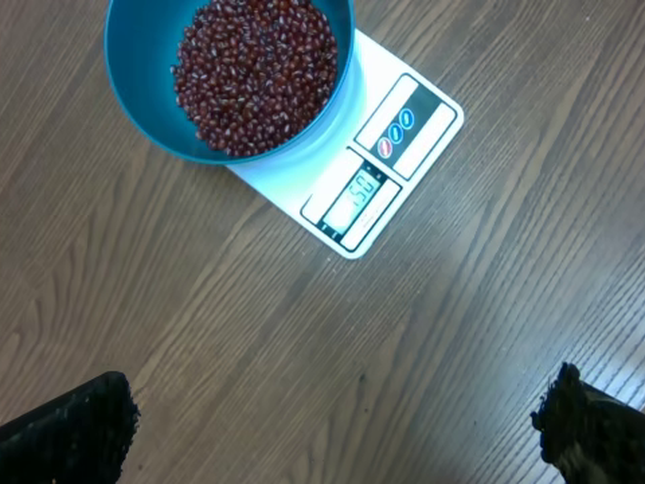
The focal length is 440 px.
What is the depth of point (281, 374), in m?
0.377
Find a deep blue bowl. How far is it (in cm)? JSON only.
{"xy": [147, 22], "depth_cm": 31.2}
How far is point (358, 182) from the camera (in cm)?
35.3
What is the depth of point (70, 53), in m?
0.403
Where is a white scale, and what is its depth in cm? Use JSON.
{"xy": [340, 180], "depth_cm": 35.4}
